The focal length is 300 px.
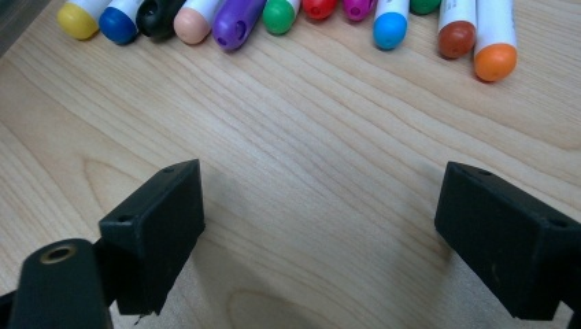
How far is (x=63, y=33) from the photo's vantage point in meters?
0.147

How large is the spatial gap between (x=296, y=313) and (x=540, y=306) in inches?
2.32

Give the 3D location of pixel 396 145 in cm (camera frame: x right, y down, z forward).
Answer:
(4.1, -0.7, 11.5)

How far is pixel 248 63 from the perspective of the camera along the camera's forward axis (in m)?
0.136

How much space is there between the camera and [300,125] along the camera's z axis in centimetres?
12.0

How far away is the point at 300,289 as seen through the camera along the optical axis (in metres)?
0.092

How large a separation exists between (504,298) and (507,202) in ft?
0.071

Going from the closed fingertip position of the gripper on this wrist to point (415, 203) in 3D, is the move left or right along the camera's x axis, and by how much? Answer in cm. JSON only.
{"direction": "right", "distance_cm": 3.5}

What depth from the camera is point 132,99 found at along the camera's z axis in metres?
0.127

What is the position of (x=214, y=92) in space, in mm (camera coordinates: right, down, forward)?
(-33, -31, 128)

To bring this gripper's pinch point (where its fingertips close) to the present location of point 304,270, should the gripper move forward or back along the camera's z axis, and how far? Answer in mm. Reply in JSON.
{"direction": "back", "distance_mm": 18}

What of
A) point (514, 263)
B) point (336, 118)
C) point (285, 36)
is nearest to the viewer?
point (514, 263)

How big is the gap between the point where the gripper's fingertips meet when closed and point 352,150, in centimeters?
2.0

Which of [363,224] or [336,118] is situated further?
[336,118]

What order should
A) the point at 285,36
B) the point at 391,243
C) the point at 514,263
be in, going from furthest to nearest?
the point at 285,36
the point at 391,243
the point at 514,263

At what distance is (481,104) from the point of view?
12.5 cm

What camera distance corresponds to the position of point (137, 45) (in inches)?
5.61

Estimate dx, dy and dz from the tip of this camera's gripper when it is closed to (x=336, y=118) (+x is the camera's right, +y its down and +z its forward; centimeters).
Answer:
(1.0, -2.5, 0.9)

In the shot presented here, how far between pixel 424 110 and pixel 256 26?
0.292 feet

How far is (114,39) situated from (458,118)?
0.513 feet

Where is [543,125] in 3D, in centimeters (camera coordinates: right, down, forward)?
(10.3, -1.6, 12.0)

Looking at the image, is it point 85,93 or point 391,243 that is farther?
point 85,93

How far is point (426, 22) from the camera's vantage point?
0.489 ft

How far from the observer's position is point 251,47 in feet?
0.464

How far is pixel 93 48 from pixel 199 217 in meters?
0.109

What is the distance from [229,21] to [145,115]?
0.176 ft

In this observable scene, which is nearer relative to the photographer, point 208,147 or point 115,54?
point 208,147
